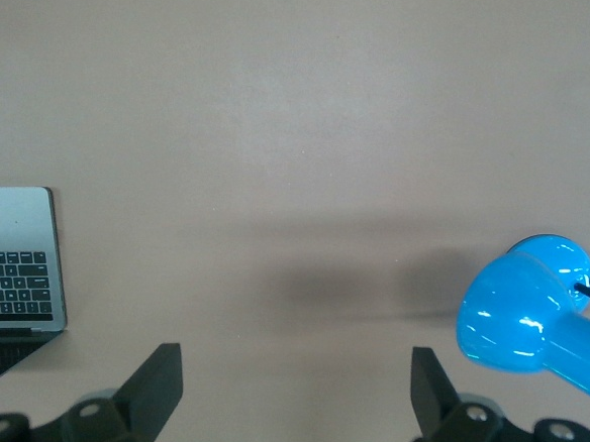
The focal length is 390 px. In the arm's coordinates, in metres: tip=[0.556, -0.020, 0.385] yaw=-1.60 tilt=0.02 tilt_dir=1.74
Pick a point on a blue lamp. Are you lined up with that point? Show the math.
Blue lamp: pixel (551, 317)
Where the gripper would land: (319, 222)
Gap right in the picture ≈ 0.193 m
Gap up in the picture ≈ -0.047 m
Picture right, in the arm's axes = (cos(yaw), sin(yaw)) = (cos(-1.60), sin(-1.60)) = (-0.029, -1.000)
Picture up, in the arm's axes = (-sin(yaw), cos(yaw)) = (1.000, -0.029)
Move = gap right × picture right + gap up × picture up = 0.193 × (-0.029, -1.000) + (-0.047) × (1.000, -0.029) = (-0.053, -0.192) m
Target = tip + move = (0.556, -0.020) + (-0.053, -0.192) = (0.503, -0.212) m
Length of the move = √((-0.053)² + (-0.192)²) = 0.199 m
Lined up (within 0.02 m)? 0.199 ≥ 0.02, so no
